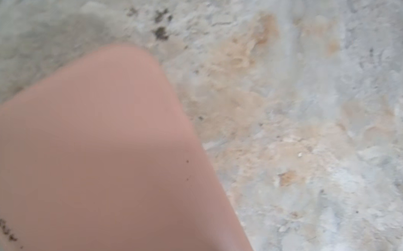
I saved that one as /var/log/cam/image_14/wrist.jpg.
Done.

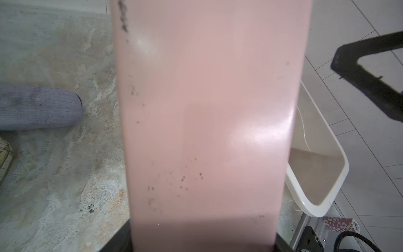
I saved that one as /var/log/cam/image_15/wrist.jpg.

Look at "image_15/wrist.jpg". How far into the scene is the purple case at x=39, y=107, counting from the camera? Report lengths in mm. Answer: 204
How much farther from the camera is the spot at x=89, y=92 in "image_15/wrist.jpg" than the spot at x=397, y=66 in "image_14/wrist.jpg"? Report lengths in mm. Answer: 129
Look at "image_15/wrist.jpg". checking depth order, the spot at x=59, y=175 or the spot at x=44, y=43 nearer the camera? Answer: spot at x=59, y=175
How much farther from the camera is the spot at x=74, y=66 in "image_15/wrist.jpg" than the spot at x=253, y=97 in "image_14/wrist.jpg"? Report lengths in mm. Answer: 159
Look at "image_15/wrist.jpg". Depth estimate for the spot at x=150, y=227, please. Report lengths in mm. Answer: 57
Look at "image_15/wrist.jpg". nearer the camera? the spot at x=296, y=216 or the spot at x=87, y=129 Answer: spot at x=87, y=129
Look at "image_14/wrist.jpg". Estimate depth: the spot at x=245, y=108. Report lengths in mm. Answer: 118
